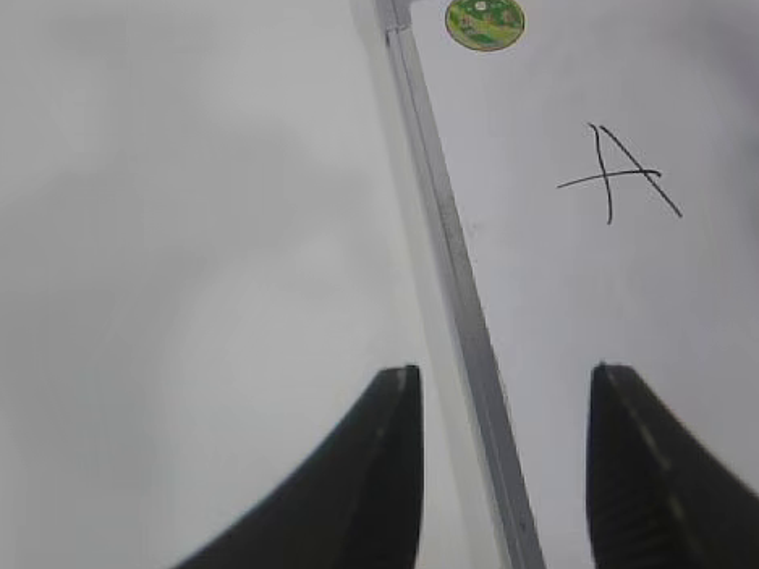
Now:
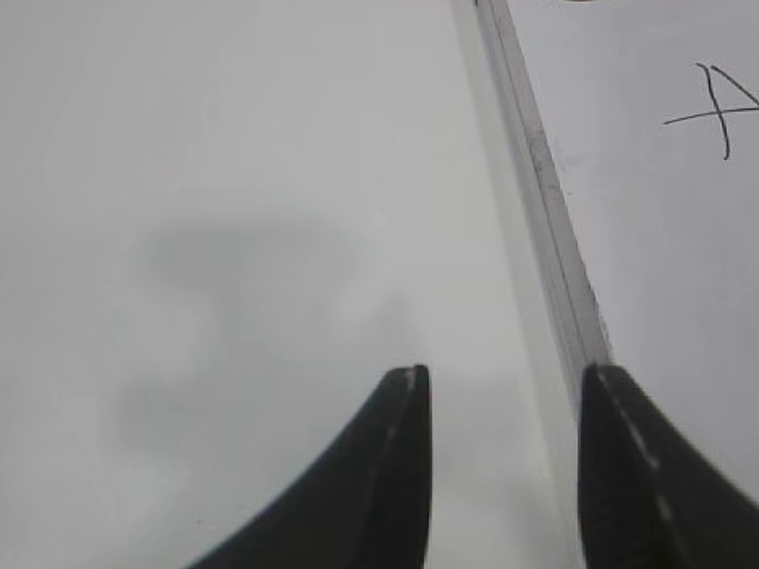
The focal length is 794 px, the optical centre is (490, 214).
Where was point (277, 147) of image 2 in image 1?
[207, 213]
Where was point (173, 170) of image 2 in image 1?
[110, 239]
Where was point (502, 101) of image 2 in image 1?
[415, 160]
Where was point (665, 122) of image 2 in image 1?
[559, 185]
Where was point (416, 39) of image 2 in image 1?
[332, 90]
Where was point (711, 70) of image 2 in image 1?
[600, 130]
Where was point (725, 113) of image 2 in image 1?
[610, 177]
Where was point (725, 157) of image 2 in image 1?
[608, 222]
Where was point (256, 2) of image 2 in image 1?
[171, 43]
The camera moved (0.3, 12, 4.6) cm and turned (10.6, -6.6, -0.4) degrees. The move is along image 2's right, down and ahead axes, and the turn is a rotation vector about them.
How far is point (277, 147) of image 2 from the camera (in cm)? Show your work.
Same point in image 1: (207, 213)
Lens distortion: small
Corrected for the turn = (207, 213) rotated by (-10.6, 6.6, 0.4) degrees = (302, 358)
Disparity in y = 358 − 147 = 211 px
Pixels from centre = 358 − 214 = 144 px
Depth = (focal length × move down − pixels from centre × move ahead) / disparity = (794 × 12 − 144 × 4.6) / 211 = (9528 − 662.4) / 211 = 8865.6 / 211 = 42.0 cm
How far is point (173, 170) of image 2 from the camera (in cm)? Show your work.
Same point in image 1: (110, 239)
Lens distortion: small
Corrected for the turn = (110, 239) rotated by (-10.6, 6.6, 0.4) degrees = (209, 382)
Disparity in y = 382 − 170 = 212 px
Pixels from centre = 382 − 214 = 168 px
Depth = (focal length × move down − pixels from centre × move ahead) / disparity = (794 × 12 − 168 × 4.6) / 212 = (9528 − 772.8) / 212 = 8755.2 / 212 = 41.3 cm
